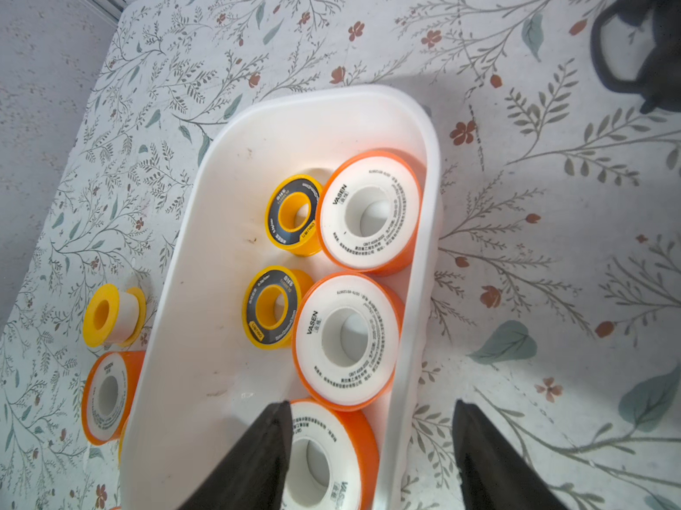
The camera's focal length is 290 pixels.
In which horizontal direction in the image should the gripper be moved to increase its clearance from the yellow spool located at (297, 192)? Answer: right
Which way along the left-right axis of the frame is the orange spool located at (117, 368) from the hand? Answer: left
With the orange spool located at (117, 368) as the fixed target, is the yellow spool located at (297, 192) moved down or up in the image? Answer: down
